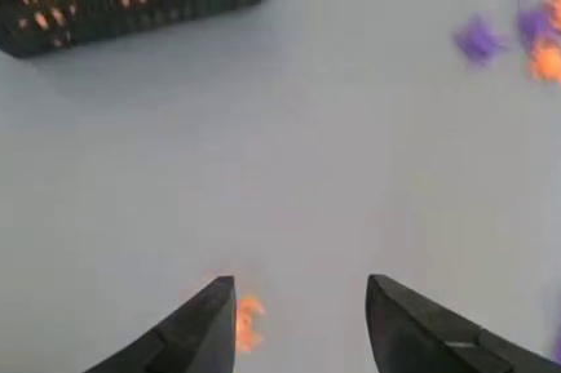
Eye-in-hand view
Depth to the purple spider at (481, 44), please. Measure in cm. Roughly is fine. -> 25 cm
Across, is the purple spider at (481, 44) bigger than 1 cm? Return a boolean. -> true
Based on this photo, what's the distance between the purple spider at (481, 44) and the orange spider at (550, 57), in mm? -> 45 mm
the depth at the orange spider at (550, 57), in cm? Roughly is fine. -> 25 cm
